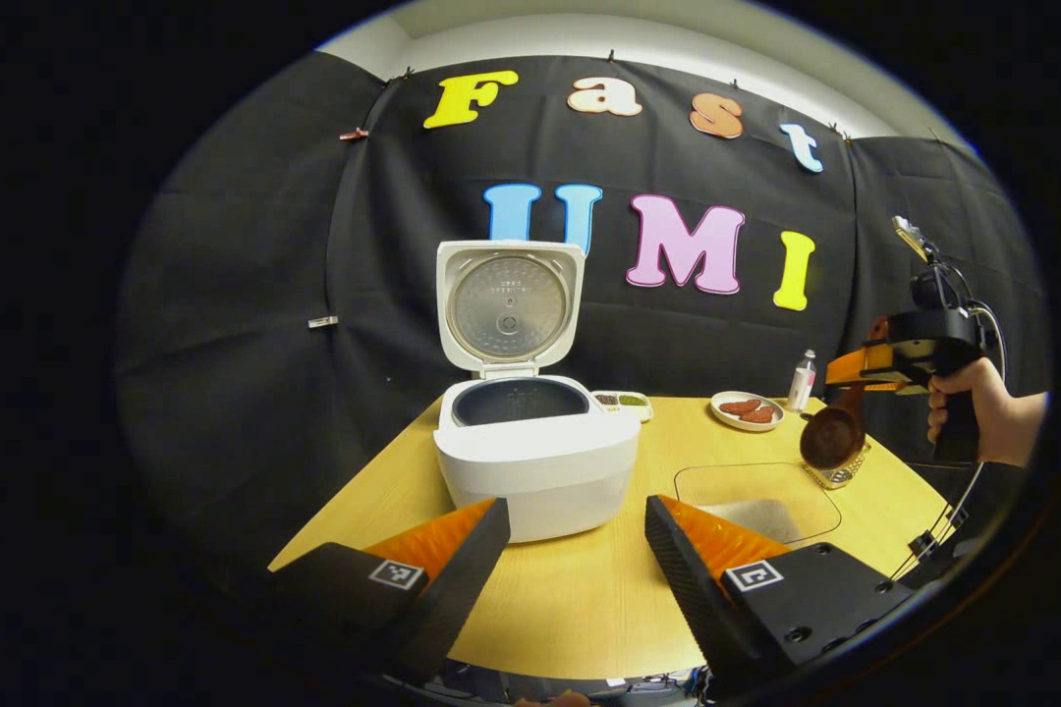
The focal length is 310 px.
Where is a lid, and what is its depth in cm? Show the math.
Location: (508, 281)
Endpoints: (438, 309), (578, 309)
Size in the image = 578 − 438 = 140 px
True size ≈ 23.8 cm
Distance = focal length × true size ÷ size in the image = 310 × 23.8 ÷ 140 = 52.7 cm
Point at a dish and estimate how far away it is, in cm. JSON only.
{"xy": [731, 396], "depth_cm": 80.8}
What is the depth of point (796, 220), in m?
0.736
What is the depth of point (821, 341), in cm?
84.3
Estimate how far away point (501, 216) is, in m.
0.782
